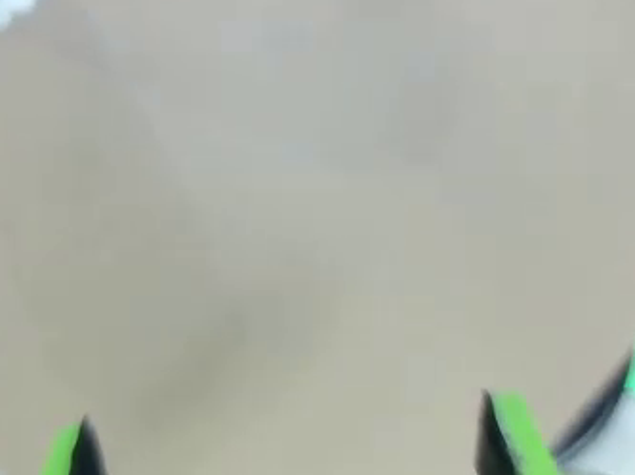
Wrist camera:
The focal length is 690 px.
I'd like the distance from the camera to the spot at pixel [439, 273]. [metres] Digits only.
0.331
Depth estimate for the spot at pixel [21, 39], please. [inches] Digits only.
10.4
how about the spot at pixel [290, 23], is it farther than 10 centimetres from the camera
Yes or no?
yes
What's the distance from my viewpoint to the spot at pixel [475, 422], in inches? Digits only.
14.0
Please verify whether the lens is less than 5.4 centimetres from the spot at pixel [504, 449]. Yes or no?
no
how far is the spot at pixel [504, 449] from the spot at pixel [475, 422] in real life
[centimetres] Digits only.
24.9
